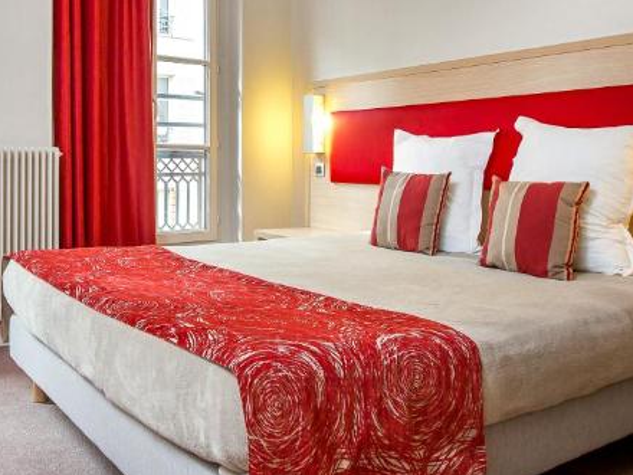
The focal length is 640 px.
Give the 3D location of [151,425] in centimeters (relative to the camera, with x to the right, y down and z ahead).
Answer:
(-40, 44, 153)

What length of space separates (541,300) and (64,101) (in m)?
2.74

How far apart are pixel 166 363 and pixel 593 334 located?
1.23 m

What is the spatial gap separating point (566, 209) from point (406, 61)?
1666 mm

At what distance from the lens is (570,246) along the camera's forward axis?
2.56 meters

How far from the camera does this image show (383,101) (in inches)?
157

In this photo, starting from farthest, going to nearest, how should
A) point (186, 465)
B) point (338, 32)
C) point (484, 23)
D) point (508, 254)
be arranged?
point (338, 32) > point (484, 23) > point (508, 254) > point (186, 465)

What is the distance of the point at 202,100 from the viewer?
4406mm

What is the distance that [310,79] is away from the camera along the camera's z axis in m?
4.64

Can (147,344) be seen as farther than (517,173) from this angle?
No

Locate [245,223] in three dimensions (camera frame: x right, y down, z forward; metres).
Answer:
(-0.53, -0.11, 4.59)

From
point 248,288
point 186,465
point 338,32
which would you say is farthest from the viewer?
point 338,32

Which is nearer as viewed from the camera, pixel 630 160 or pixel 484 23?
pixel 630 160

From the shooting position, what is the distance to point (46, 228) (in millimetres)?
3442

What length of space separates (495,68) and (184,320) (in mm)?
2424

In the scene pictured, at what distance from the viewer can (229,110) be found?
14.9 feet

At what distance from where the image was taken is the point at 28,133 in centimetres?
342

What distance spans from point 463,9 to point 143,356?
282 cm

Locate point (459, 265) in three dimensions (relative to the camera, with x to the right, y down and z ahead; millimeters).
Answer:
(567, 98, 2806)

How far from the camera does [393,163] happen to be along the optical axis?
12.4ft

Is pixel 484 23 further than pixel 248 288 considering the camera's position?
Yes

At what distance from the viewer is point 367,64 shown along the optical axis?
13.7ft

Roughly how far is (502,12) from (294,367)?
2713 mm
